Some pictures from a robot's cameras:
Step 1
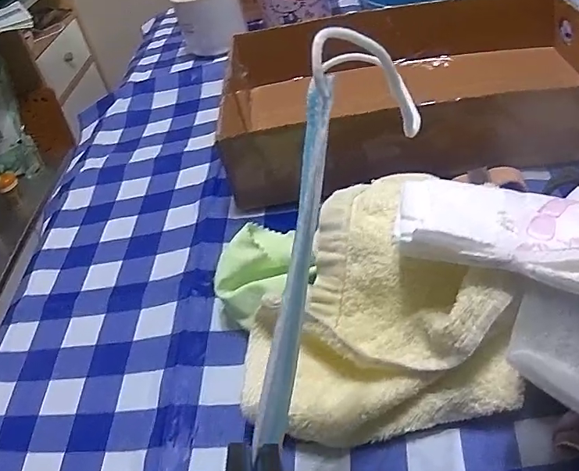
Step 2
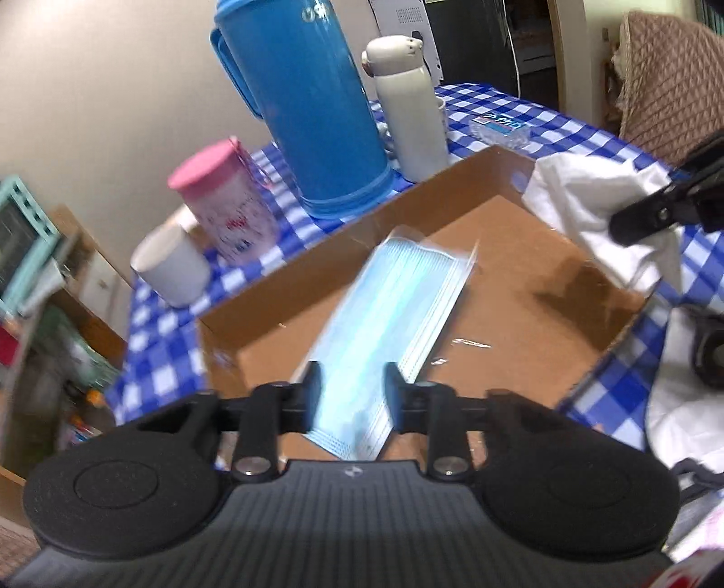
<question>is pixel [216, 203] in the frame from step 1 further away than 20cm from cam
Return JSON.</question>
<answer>{"estimate": true}</answer>
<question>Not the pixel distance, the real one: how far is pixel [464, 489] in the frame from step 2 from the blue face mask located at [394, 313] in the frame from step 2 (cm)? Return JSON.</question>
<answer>{"estimate_cm": 22.3}</answer>
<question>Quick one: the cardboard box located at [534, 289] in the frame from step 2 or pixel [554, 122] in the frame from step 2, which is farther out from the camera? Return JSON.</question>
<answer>{"estimate": "pixel [554, 122] in the frame from step 2"}</answer>
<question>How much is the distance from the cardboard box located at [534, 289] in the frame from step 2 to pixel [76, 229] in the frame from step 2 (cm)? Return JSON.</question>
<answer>{"estimate_cm": 128.2}</answer>
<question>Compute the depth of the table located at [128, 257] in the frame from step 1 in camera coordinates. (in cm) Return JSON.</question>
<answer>{"estimate_cm": 43.1}</answer>
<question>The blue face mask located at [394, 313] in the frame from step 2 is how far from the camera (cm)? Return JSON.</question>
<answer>{"estimate_cm": 27.4}</answer>
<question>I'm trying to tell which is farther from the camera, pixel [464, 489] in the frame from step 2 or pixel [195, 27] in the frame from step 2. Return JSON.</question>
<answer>{"estimate": "pixel [195, 27] in the frame from step 2"}</answer>
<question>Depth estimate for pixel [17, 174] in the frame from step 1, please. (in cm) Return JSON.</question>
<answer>{"estimate_cm": 122.1}</answer>
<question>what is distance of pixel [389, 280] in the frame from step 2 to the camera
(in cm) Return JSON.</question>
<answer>{"estimate_cm": 29.1}</answer>
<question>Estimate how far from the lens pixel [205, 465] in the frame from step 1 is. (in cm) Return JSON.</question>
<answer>{"estimate_cm": 28.2}</answer>
